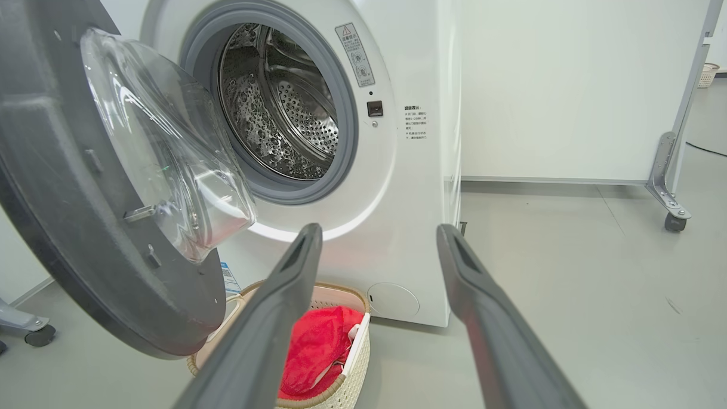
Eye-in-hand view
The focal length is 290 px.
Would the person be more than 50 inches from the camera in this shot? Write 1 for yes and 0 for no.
I can't spot any person.

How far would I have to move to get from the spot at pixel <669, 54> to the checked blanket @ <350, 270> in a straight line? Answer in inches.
This image doesn't seem to have a checked blanket in it.

At which pixel can you see the perforated steel drum, and how far away, in inches?
<284, 111>, 33.3 inches

